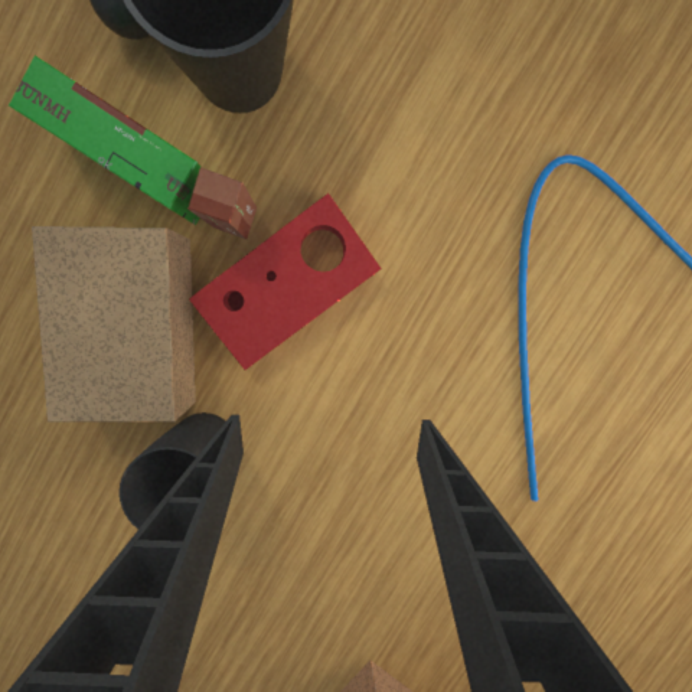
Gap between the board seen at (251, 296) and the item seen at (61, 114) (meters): 0.038 meters
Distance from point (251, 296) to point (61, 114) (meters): 0.136 meters
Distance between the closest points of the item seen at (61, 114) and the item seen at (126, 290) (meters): 0.010 meters
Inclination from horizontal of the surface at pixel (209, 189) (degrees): 0 deg
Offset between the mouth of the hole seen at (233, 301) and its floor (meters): 0.016 meters
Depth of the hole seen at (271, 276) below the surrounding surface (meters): 0.006 meters
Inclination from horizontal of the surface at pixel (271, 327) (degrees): 0 deg
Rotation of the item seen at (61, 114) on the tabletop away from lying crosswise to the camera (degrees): 33 deg
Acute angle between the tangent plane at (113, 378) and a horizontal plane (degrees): 0 deg
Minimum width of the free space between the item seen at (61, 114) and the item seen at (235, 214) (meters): 0.006 meters
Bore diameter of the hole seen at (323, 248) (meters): 0.029 meters
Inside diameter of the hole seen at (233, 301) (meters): 0.014 meters
